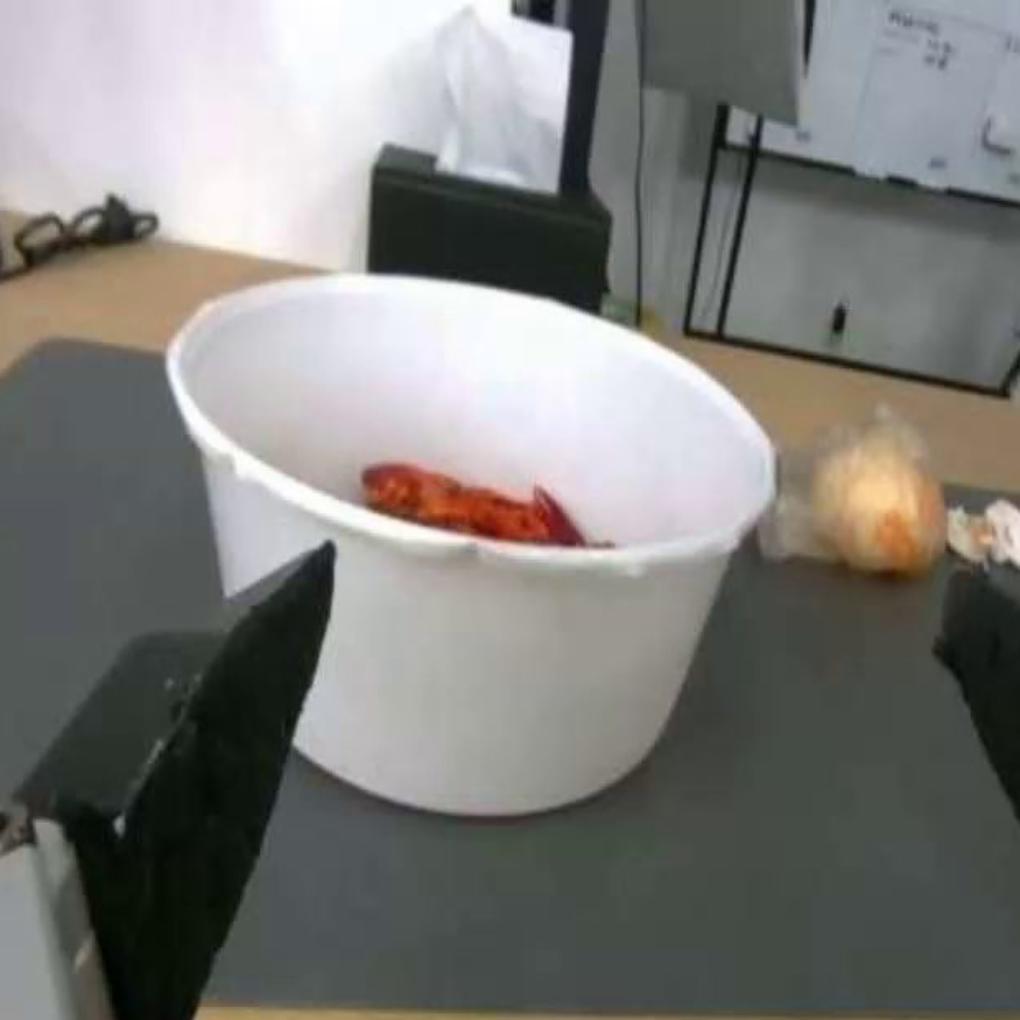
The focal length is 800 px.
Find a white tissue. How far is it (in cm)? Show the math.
Location: (507, 63)
Endpoints: (447, 94), (567, 104)
Size in the image = √((567 − 447)² + (104 − 94)²) = 120 px
Physical size ≈ 9.8 cm
Distance = focal length × physical size ÷ size in the image = 800 × 9.8 ÷ 120 = 65.3 cm
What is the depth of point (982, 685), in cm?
11.7
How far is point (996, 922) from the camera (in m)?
0.30
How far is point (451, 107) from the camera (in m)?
0.67
